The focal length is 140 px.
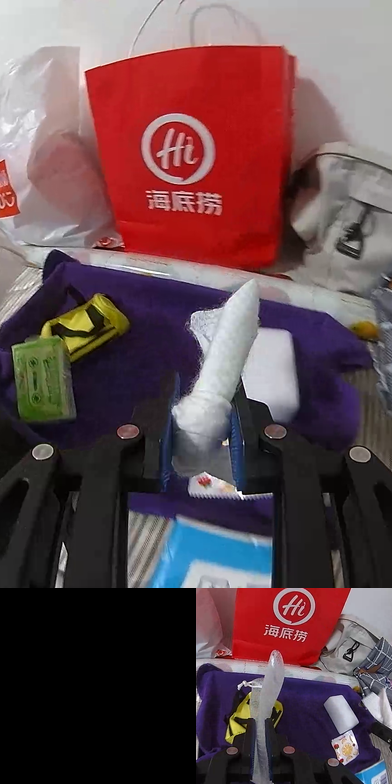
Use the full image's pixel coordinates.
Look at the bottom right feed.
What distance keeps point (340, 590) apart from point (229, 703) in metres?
0.313

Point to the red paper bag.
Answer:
[291, 603]

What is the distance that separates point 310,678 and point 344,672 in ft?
0.520

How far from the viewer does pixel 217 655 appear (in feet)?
0.933

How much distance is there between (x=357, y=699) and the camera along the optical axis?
0.338m

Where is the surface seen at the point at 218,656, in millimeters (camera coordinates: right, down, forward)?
(-171, -70, 294)

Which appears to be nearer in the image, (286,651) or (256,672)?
(256,672)

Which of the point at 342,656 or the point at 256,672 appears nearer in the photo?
the point at 256,672

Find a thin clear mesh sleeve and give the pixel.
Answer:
(267, 710)

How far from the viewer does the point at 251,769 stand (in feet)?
0.214

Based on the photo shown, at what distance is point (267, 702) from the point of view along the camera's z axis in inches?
4.99

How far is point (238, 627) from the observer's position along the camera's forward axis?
0.859 feet

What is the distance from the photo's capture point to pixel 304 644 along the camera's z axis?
13.07 inches

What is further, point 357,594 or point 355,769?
point 357,594

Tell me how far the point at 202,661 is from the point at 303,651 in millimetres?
232

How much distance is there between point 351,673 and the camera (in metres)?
0.421

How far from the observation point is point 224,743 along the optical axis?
0.190m

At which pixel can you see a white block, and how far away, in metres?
(341, 712), 0.292 metres

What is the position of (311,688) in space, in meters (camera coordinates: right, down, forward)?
(0.038, 0.005, 0.314)

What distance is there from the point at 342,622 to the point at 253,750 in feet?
1.218
